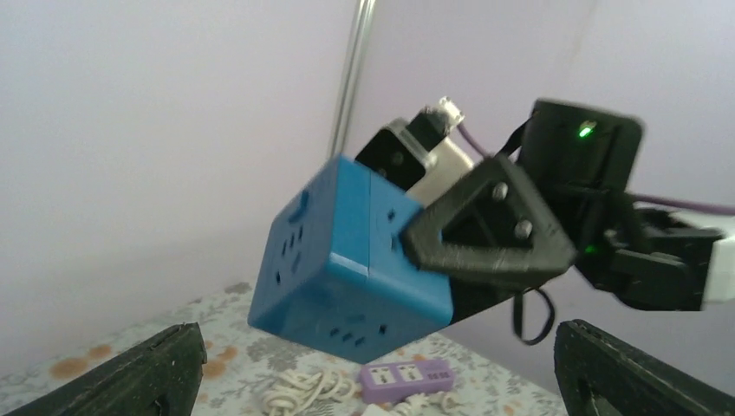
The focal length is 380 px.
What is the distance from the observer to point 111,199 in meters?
0.503

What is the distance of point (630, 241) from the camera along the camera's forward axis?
246mm

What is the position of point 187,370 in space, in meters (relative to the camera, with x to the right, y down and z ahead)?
(-0.043, 0.039, 0.088)

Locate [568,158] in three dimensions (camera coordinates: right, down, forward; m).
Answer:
(0.132, -0.032, 0.247)

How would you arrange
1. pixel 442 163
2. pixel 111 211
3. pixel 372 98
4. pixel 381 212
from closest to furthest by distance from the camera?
pixel 381 212, pixel 442 163, pixel 111 211, pixel 372 98

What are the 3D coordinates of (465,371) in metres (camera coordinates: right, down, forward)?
(0.176, 0.298, 0.677)

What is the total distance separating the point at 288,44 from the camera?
0.664 meters

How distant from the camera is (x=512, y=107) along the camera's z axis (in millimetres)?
691

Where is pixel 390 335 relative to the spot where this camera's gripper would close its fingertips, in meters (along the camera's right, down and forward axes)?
(0.007, 0.017, 0.054)

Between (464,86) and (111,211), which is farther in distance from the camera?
(464,86)

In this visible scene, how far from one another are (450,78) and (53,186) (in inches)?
25.69

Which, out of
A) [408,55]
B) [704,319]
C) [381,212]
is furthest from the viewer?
[408,55]

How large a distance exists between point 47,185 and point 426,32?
666mm

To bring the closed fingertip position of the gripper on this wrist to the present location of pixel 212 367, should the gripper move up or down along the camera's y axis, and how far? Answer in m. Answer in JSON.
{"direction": "down", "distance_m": 0.207}

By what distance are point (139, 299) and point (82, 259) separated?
12.4cm

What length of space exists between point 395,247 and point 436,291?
23mm

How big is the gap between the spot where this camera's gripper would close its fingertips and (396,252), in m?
0.051

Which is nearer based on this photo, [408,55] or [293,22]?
[293,22]

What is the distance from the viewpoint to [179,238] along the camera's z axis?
24.37 inches

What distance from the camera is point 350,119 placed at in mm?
865

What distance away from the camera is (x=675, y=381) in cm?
6.1

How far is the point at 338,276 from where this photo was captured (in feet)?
0.409

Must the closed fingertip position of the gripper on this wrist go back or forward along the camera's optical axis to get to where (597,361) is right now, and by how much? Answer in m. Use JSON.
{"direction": "back", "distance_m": 0.019}

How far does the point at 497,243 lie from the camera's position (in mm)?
183

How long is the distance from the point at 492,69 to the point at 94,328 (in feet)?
2.572

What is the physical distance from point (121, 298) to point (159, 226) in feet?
0.401

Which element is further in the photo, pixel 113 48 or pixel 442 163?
pixel 113 48
